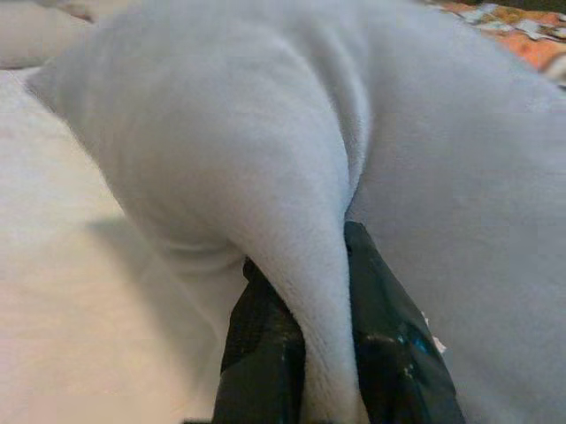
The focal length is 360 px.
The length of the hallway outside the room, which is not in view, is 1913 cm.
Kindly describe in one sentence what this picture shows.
A dark gripper pinches a fold of a soft, grey, pillow-like item above a pale surface, with a patterned orange fabric partly visible in the background.

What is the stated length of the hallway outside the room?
1913 cm

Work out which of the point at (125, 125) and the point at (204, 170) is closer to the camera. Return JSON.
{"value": "point at (204, 170)"}

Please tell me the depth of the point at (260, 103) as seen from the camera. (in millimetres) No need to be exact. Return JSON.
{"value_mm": 81}

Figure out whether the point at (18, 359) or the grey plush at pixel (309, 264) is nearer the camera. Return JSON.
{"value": "grey plush at pixel (309, 264)"}

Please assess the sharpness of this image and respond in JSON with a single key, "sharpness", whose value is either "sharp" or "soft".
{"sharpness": "soft"}

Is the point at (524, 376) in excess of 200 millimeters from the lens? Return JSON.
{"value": false}

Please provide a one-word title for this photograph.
Grasped

